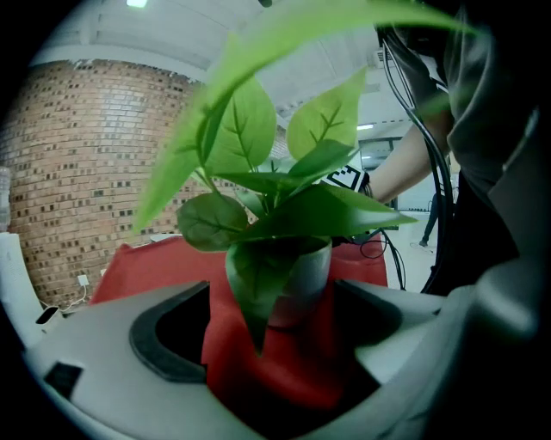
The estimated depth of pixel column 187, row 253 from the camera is 32.2 cm.
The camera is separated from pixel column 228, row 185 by 173.7 cm.
